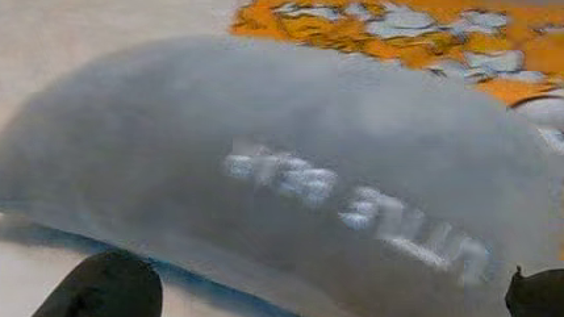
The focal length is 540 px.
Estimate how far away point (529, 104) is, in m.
0.506
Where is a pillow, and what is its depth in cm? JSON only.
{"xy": [358, 192], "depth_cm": 29.1}
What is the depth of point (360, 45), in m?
0.861
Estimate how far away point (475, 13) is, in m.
1.053
